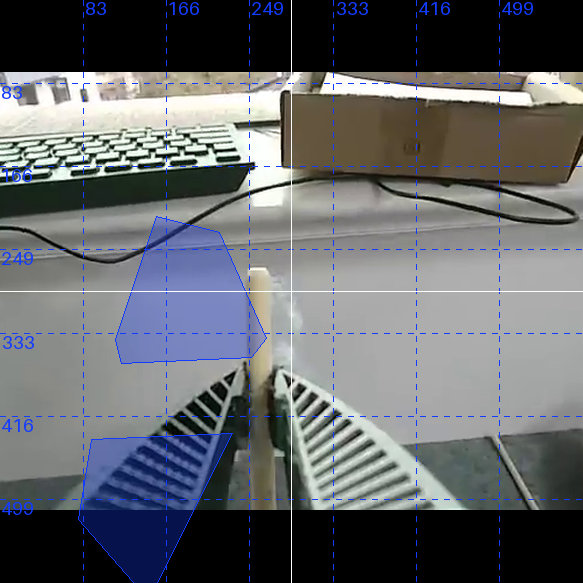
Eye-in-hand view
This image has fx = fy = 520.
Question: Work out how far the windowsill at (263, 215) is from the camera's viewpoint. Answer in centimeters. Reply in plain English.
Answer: About 31cm.

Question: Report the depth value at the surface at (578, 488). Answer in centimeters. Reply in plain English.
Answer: Looks like 45cm.

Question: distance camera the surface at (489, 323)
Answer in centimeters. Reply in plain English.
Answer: 42cm or so.

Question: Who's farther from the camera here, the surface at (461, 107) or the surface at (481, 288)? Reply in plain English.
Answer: That's the surface at (481, 288).

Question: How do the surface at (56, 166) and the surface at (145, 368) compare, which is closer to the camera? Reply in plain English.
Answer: the surface at (56, 166)

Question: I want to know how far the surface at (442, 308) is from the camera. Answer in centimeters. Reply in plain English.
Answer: It's roughly 41cm from the lens.

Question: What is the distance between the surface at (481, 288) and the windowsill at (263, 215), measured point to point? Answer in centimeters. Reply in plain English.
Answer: Looks like 19cm.

